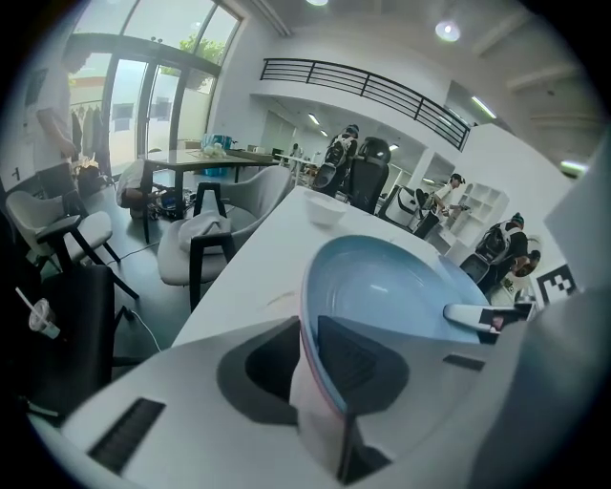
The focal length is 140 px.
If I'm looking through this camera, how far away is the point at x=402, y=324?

0.128 meters.

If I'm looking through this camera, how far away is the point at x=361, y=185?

1.040 meters.

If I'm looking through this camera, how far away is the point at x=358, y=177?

1.075 meters.

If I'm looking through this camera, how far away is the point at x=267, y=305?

0.134 meters.

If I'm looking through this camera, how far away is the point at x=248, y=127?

3.772 meters.

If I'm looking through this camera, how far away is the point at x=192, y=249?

0.320 meters.

